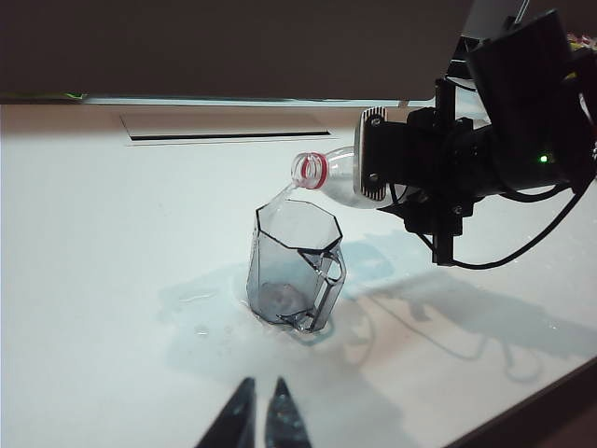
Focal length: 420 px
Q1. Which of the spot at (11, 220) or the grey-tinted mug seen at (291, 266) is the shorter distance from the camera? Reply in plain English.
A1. Comparing the spot at (11, 220) with the grey-tinted mug seen at (291, 266), the nearer to the camera is the grey-tinted mug seen at (291, 266).

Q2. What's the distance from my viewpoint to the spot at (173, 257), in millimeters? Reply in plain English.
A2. From where the picture was taken, the spot at (173, 257) is about 461 millimeters away.

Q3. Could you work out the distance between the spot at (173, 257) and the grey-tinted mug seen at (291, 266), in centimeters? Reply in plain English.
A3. The distance separating the spot at (173, 257) and the grey-tinted mug seen at (291, 266) is roughly 16.4 centimeters.

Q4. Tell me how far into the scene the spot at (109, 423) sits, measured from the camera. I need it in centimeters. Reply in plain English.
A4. In camera coordinates, the spot at (109, 423) has a depth of 30.7 centimeters.

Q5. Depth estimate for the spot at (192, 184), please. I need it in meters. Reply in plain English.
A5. The spot at (192, 184) lies at roughly 0.586 meters from the camera.

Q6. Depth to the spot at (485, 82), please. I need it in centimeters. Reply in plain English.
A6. Seen from the camera, the spot at (485, 82) lies at a depth of 30.4 centimeters.

